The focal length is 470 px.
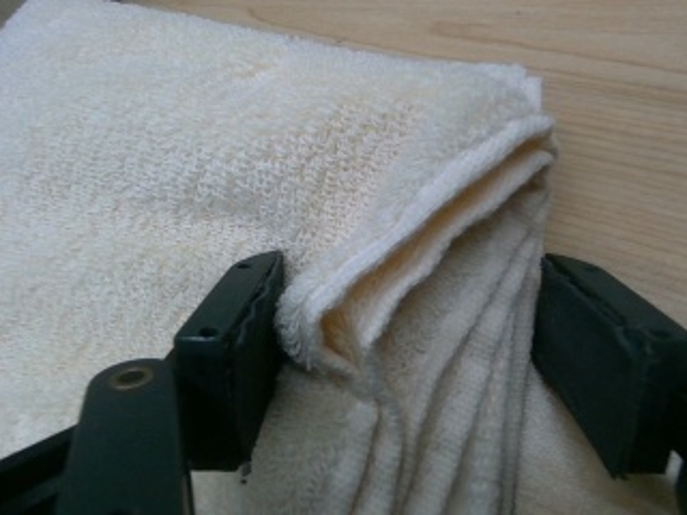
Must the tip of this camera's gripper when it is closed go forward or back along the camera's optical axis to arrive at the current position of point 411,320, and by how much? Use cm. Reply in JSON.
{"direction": "back", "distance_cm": 3.4}

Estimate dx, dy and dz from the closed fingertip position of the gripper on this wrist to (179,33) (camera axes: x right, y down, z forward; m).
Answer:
(-0.055, -0.060, 0.001)

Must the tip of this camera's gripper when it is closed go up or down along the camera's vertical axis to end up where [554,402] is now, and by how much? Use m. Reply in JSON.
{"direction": "down", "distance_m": 0.024}

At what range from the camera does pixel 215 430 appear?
0.212ft

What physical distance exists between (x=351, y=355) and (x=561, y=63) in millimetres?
117

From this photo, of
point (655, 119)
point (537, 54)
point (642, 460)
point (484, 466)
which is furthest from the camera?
point (537, 54)

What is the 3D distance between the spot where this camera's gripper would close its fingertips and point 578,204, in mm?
48

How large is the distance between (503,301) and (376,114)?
4.0cm

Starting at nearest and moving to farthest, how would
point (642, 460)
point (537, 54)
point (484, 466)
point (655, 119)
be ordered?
point (642, 460)
point (484, 466)
point (655, 119)
point (537, 54)

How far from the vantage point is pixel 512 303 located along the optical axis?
3.24 inches

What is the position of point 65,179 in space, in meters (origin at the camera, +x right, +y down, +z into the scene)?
(-0.055, -0.016, 0.095)

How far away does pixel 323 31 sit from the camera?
18.3 centimetres

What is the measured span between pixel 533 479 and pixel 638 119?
0.095 m

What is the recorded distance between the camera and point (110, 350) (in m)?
0.086

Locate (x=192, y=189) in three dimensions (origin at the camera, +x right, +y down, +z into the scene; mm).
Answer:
(-27, -12, 87)

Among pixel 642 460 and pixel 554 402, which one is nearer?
pixel 642 460

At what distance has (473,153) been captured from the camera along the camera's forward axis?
0.076 metres

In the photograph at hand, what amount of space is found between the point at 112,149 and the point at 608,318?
0.095 m

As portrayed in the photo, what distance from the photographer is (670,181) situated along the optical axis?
0.357 ft

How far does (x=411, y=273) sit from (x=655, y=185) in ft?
0.256

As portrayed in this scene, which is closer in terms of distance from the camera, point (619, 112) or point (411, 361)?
point (411, 361)

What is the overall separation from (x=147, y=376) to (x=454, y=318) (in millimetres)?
48

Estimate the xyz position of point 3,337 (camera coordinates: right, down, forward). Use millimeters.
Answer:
(-64, 15, 92)

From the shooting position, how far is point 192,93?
97mm

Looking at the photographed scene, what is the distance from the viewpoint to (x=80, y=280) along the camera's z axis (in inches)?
3.53

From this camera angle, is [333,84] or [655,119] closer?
[333,84]

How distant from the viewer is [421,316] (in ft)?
0.257
